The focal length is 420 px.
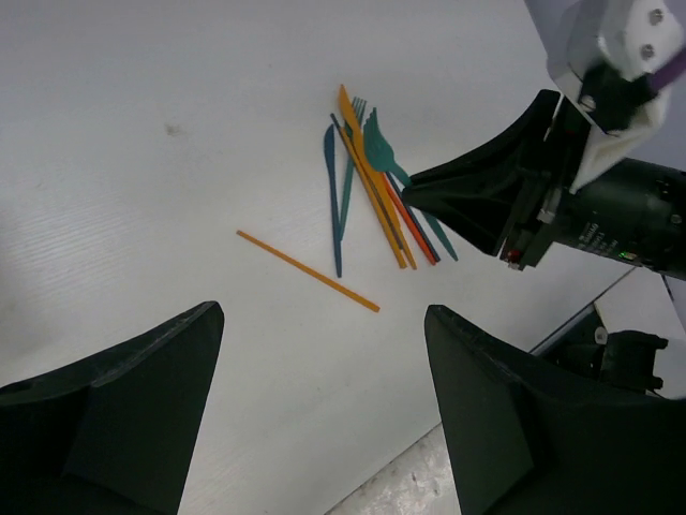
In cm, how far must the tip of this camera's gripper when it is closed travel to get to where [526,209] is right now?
13.7

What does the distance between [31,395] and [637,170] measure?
26.4 cm

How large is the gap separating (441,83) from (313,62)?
0.19m

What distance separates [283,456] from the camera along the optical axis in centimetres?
43.8

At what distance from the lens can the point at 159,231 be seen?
0.42 meters

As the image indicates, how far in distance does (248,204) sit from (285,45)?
0.669ft

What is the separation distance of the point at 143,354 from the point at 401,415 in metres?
0.45

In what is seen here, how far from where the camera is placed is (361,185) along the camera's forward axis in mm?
516

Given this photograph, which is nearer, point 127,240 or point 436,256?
point 127,240

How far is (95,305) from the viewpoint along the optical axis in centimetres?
38.6

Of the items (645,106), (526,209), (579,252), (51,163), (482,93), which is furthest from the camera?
(579,252)

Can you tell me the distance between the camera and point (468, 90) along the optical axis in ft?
2.00

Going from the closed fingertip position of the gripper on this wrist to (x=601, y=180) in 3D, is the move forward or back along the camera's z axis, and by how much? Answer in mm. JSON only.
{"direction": "forward", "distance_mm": 65}

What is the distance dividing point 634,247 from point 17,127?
492 millimetres

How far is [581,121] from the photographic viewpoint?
0.20 meters

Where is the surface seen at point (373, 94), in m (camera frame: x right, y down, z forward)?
(0.045, -0.218, 0.539)

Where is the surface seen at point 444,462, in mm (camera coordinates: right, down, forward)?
(130, 245, 512)

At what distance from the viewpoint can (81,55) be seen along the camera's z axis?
1.337 ft

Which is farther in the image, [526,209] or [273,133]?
[273,133]

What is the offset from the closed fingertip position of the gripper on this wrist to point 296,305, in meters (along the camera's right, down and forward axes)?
(-0.041, 0.029, 0.315)

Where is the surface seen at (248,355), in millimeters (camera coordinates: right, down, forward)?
(-94, 95, 436)

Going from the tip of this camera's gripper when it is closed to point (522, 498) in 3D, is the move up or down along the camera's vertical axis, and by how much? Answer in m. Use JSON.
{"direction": "down", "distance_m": 0.026}

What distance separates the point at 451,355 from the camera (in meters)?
0.12

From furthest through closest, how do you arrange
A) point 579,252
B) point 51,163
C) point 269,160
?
point 579,252 > point 269,160 > point 51,163

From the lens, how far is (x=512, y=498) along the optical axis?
78 millimetres

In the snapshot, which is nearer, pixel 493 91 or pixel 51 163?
pixel 51 163

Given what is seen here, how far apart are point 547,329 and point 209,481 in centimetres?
49.2
